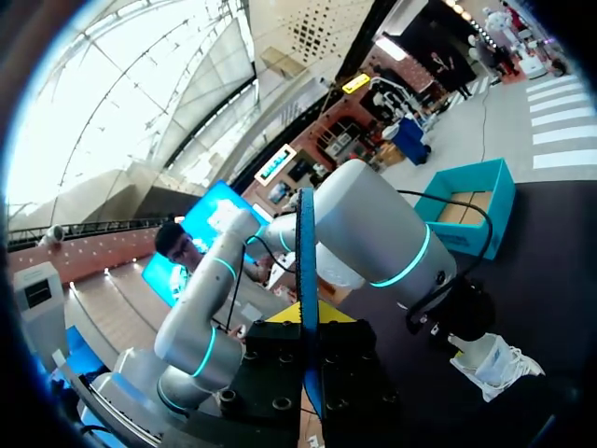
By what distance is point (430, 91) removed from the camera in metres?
4.272

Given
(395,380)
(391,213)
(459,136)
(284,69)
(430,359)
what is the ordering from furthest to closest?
(284,69)
(459,136)
(395,380)
(430,359)
(391,213)

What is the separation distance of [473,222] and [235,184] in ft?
23.530

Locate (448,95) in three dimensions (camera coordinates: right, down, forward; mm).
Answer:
(4208, -4131, 3870)

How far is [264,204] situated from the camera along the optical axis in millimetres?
6732

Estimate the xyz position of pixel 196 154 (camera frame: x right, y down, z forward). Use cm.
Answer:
(-355.6, -232.3, 499.9)

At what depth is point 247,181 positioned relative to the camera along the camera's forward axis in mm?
6703

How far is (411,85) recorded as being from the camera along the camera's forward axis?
4.571m

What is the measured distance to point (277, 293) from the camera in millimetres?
2347

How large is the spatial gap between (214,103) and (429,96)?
661.3 centimetres

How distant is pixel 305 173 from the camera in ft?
21.877

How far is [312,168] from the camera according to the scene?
6662 millimetres

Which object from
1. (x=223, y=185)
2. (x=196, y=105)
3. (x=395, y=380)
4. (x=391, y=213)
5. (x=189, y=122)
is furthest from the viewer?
(x=189, y=122)

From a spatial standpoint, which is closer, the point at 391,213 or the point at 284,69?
the point at 391,213

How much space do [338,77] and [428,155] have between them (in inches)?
179.96

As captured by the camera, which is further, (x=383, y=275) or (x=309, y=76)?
(x=309, y=76)

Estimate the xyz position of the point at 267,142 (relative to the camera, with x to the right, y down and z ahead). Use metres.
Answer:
(-1.632, -3.216, 6.612)

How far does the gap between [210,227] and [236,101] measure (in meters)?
5.393

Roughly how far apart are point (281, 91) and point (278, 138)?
1.796 m

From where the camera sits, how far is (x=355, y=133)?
6284 millimetres

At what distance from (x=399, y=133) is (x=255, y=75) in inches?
184.34

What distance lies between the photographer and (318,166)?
6.589 m

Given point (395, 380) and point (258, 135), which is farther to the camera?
point (258, 135)
